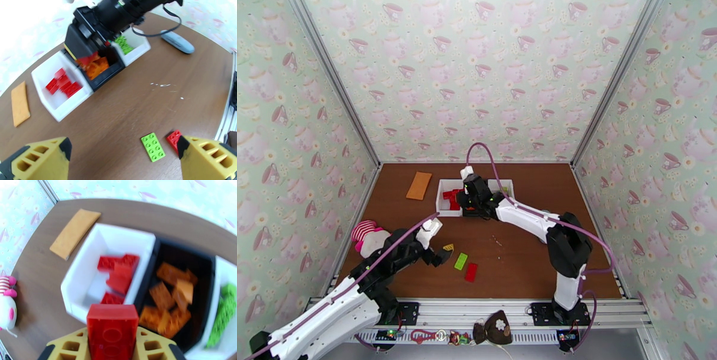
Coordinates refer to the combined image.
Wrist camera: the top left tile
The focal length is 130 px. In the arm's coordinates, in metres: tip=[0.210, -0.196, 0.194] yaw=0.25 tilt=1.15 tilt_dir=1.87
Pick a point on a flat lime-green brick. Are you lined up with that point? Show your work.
Flat lime-green brick: pixel (153, 147)
Going straight down, the gripper lands at: (131, 160)
Error right in the picture ≈ 0.049 m
Error up in the picture ≈ 0.027 m
Picture right, in the arm's axes = (cos(yaw), sin(yaw)) = (cos(0.25), sin(0.25)) = (0.969, 0.247)
Picture up, in the arm's axes = (-sin(yaw), cos(yaw)) = (-0.247, 0.969)
Move = error right × picture right + error up × picture up = 0.049 × (0.969, 0.247) + 0.027 × (-0.247, 0.969) = (0.041, 0.038) m
New position = tip + move = (0.210, -0.196) + (0.041, 0.038) = (0.251, -0.158) m
Length of the move = √(0.041² + 0.038²) = 0.056 m
Lined up (within 0.02 m)? 0.056 ≥ 0.02, so no
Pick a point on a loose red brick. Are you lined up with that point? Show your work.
Loose red brick: pixel (173, 137)
Going straight down, the gripper lands at: (131, 160)
Error right in the picture ≈ 0.095 m
Error up in the picture ≈ 0.040 m
Picture right, in the arm's axes = (cos(yaw), sin(yaw)) = (cos(0.25), sin(0.25)) = (0.969, 0.247)
Picture up, in the arm's axes = (-sin(yaw), cos(yaw)) = (-0.247, 0.969)
Move = error right × picture right + error up × picture up = 0.095 × (0.969, 0.247) + 0.040 × (-0.247, 0.969) = (0.082, 0.062) m
New position = tip + move = (0.210, -0.196) + (0.082, 0.062) = (0.292, -0.134) m
Length of the move = √(0.082² + 0.062²) = 0.103 m
Lined up (within 0.02 m)? 0.103 ≥ 0.02, so no
